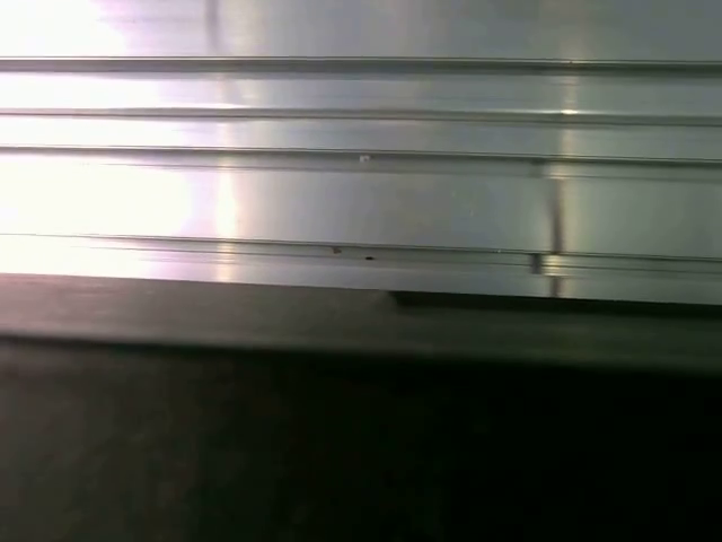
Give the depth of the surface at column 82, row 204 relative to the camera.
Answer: About 0.219 meters.
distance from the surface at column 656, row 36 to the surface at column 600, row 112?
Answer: About 0.035 meters.
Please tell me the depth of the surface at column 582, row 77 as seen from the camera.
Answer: About 0.182 meters.
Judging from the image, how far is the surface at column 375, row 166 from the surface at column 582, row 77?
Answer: About 0.093 meters.
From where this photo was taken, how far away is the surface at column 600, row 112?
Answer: About 0.182 meters.
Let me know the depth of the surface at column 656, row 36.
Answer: About 0.178 meters.
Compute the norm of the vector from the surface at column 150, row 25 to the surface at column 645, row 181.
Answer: About 0.227 meters.
